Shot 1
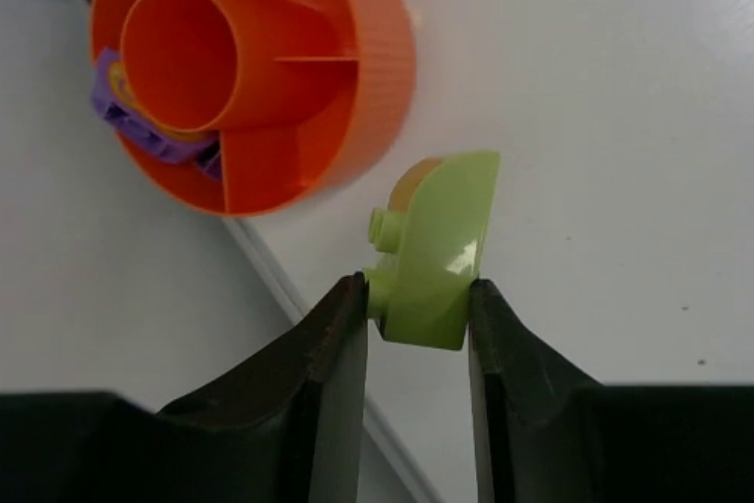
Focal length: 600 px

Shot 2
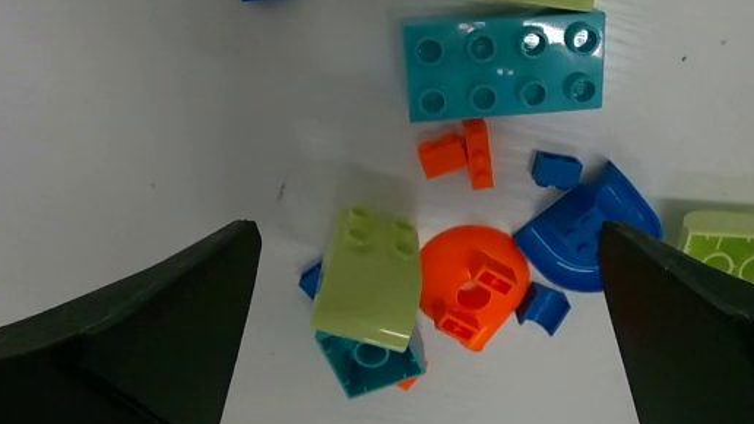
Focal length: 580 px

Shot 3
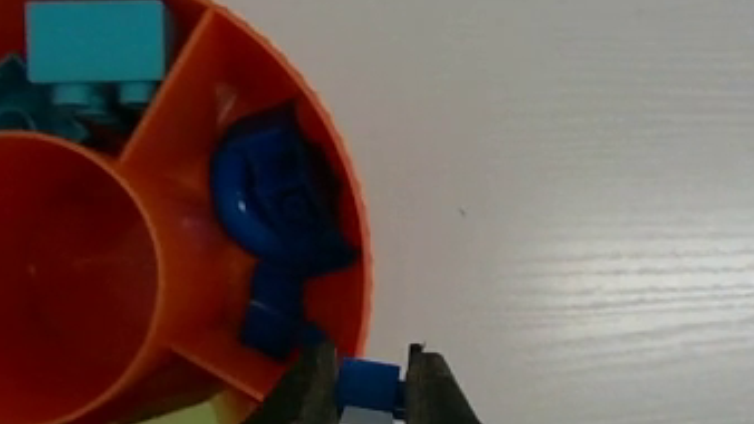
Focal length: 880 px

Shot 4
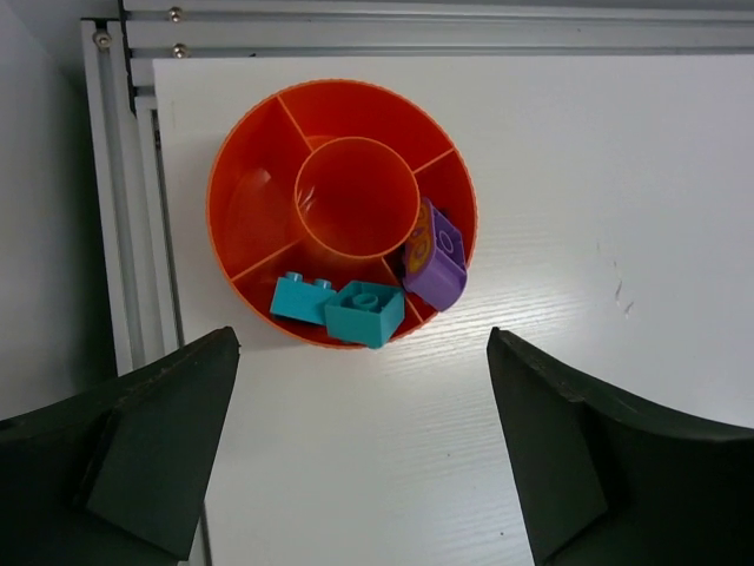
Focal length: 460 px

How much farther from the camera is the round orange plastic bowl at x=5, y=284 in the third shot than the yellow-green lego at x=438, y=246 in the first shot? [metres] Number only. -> 0.098
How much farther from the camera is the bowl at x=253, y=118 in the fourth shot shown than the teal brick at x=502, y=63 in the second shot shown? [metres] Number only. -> 0.067
